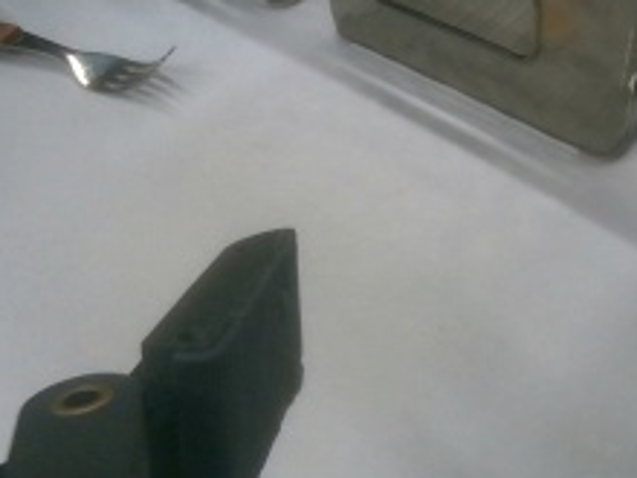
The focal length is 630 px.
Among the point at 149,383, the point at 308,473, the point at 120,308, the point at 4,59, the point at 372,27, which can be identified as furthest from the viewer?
the point at 4,59

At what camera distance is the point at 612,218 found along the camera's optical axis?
0.661ft

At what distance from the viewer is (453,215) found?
0.714 ft

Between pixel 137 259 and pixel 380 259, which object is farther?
pixel 137 259

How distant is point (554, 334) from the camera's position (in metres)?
0.18

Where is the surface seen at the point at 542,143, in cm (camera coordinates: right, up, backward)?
(8.5, 3.6, -22.9)

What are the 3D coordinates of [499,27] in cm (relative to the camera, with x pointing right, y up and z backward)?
(8.1, 9.5, -27.2)

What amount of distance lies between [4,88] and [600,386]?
0.30 m

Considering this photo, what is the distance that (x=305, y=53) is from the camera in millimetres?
295

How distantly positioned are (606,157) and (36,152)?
9.25 inches

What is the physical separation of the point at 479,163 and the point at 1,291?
17.7 centimetres

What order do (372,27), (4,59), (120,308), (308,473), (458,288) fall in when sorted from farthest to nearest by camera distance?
(4,59)
(372,27)
(120,308)
(458,288)
(308,473)

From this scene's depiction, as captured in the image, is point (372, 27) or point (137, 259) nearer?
point (137, 259)

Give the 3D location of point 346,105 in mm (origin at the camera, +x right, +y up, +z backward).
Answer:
(12, 56, -266)

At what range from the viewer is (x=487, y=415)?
17.2 cm

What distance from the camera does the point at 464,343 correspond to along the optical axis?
0.19 m

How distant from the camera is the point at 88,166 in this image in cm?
27.6

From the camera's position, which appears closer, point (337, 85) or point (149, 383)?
point (149, 383)

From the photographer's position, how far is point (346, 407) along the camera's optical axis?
0.18 m

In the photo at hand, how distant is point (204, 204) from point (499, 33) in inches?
5.77

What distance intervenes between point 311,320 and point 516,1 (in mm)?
183

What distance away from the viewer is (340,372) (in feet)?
0.63

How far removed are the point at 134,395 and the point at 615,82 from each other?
17.8 cm
